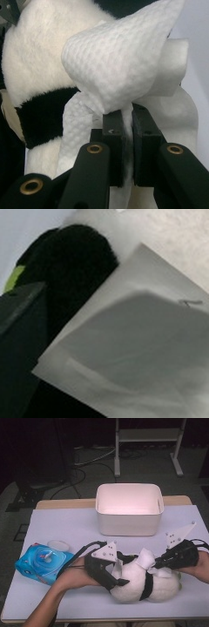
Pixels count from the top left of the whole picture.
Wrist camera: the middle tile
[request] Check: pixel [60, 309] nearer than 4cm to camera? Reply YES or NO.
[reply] NO
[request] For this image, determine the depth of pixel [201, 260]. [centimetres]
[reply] 11.1cm
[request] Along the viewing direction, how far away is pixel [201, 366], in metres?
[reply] 0.083m
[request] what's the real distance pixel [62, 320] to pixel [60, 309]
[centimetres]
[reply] 0.3cm
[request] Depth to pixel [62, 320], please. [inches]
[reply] 4.0in
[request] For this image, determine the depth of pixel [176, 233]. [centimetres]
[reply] 11.3cm
